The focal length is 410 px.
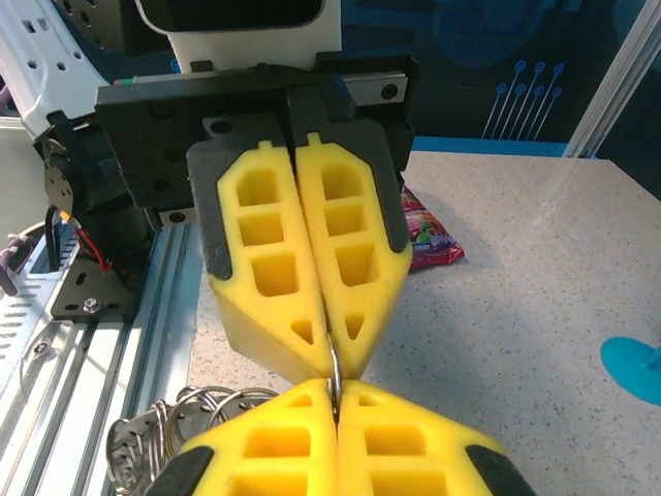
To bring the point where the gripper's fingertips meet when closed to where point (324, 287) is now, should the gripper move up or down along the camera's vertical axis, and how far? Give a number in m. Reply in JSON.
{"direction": "up", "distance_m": 0.026}

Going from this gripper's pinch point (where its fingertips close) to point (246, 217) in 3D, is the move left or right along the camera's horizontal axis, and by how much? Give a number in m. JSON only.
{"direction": "left", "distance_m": 0.022}

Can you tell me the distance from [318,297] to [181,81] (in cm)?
7.6

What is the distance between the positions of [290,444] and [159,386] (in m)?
0.30

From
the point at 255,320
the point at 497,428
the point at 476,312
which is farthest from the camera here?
the point at 476,312

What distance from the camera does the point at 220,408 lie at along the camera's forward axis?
299 mm

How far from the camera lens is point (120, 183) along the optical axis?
1.105 ft

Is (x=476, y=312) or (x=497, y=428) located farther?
(x=476, y=312)

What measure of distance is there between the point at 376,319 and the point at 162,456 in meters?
0.25

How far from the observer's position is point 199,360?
345 millimetres

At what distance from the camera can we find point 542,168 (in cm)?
68.5

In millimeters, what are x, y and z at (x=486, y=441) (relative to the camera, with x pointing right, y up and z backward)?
(25, -31, -65)

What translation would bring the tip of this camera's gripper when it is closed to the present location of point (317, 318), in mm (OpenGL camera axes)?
(-5, 19, -1)

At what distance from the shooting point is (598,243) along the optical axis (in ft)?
1.78

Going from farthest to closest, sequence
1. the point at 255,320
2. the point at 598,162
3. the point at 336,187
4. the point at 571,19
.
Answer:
the point at 598,162 → the point at 571,19 → the point at 336,187 → the point at 255,320

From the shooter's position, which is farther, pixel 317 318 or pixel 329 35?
pixel 329 35

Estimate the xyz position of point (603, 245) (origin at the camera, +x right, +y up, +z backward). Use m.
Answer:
(0.367, 0.009, -0.541)

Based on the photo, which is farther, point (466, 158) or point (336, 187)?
point (466, 158)

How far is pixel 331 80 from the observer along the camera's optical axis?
4.88 inches

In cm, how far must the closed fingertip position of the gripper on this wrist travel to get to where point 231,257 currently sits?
4.2

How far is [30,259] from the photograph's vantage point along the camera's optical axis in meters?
0.41

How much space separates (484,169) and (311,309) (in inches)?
25.02

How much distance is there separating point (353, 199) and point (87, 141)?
0.978ft

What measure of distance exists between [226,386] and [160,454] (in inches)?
2.75

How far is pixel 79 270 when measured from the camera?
1.276 ft

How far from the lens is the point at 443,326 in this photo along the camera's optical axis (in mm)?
406

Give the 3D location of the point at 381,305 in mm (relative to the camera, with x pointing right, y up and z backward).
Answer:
(12, -13, -99)
